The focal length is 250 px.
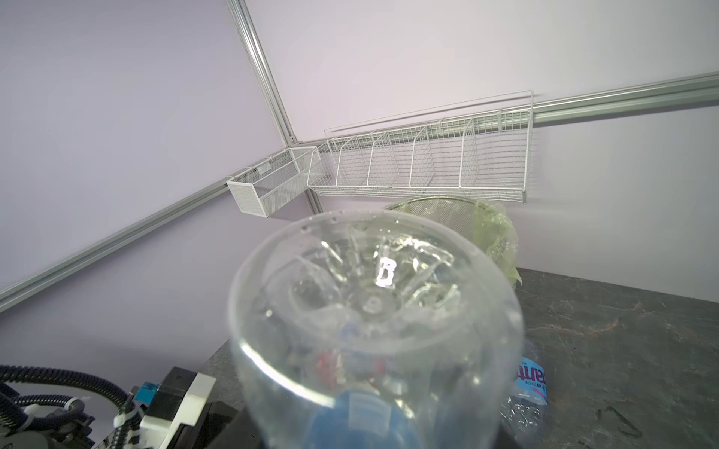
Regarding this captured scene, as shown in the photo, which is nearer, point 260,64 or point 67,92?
point 67,92

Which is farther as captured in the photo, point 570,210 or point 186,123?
point 186,123

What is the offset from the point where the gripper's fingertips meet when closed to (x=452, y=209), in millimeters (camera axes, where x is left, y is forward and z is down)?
(-184, 427, -64)

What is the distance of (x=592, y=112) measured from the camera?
0.444 metres

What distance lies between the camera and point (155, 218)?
2.092 feet

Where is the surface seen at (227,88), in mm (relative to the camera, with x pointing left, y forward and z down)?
(417, 770, -366)

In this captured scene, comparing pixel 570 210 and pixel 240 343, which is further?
pixel 570 210

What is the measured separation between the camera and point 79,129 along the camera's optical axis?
539 mm

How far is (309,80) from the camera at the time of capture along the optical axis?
767 millimetres

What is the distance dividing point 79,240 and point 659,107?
1117mm

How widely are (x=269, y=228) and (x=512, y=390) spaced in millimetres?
803

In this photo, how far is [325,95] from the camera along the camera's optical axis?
2.495 ft

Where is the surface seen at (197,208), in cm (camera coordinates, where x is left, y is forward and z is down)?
(47.7, 72.4, -2.2)

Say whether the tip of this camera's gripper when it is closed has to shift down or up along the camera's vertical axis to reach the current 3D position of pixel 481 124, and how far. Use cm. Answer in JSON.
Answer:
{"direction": "up", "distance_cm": 23.9}

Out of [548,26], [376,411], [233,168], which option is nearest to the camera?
[376,411]

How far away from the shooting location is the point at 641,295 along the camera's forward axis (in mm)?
535

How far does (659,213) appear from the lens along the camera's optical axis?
47.8cm

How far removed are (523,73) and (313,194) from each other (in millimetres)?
767

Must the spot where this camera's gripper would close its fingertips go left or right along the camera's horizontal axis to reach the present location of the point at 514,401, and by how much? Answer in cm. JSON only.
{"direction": "right", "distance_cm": 25.6}

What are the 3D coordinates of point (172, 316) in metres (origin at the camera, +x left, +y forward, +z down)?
(0.524, 0.691, 0.257)

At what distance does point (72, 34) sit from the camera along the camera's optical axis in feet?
1.717

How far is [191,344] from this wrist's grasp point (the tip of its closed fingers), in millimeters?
861

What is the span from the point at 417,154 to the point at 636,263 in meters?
0.525

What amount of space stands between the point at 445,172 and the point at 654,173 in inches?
14.96

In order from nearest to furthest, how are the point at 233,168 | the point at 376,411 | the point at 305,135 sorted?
the point at 376,411 < the point at 233,168 < the point at 305,135

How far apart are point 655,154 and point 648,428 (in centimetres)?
41.2

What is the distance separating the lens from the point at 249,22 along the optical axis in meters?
0.774
